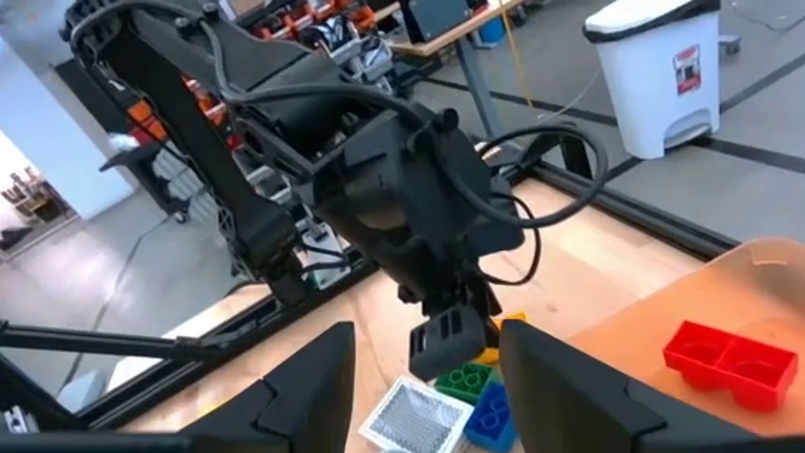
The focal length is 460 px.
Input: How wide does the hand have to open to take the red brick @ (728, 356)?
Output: around 3.7 centimeters
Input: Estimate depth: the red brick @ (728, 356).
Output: around 28.9 centimeters
